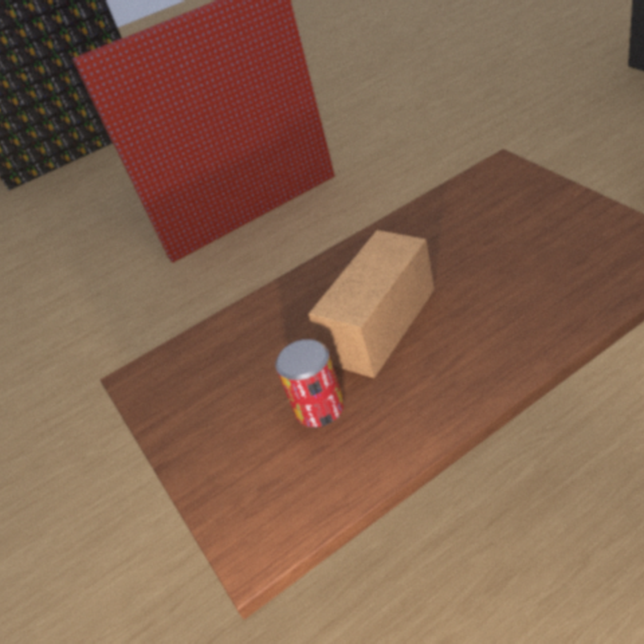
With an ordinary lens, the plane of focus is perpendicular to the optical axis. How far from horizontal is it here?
49°
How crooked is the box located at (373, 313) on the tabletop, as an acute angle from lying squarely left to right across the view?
58°
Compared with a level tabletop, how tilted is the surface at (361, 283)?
0°
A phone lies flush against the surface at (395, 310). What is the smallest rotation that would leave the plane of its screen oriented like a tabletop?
90°
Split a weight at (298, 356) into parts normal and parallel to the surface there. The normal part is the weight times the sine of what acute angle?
90°
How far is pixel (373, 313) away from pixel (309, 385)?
15 cm
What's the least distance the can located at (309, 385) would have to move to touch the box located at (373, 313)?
4 cm
